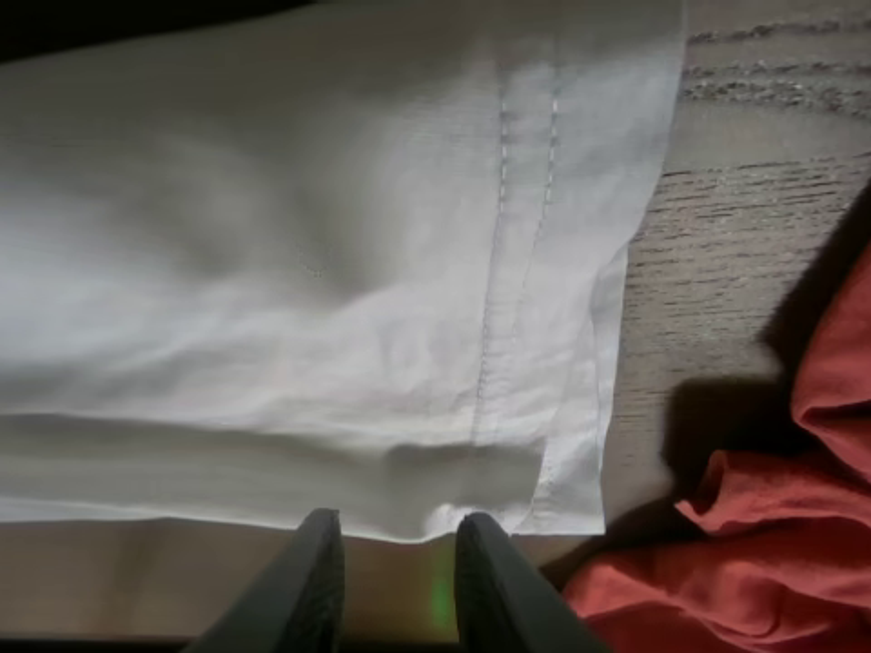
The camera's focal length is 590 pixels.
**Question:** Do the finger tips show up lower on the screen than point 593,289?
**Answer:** Yes.

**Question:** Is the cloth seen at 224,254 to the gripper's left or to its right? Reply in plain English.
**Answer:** To grasp the cloth seen at 224,254, the jaws have to slide left.

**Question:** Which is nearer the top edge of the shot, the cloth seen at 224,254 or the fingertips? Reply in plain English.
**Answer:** The cloth seen at 224,254 is closer to the top edge than the fingertips.

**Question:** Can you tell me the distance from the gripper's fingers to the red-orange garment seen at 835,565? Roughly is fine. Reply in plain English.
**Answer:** The Euclidean distance from the gripper fingertips to the red-orange garment seen at 835,565 is 14 cm.

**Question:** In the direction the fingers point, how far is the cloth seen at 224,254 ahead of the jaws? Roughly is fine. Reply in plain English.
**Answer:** Depth-wise, along the approach, the cloth seen at 224,254 lies in front of the fingers by 4 cm.

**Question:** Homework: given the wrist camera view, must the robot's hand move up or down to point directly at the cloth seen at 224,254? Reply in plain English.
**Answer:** As shown by the wrist cam, the gripper reaches the cloth seen at 224,254 in aim by moving up.

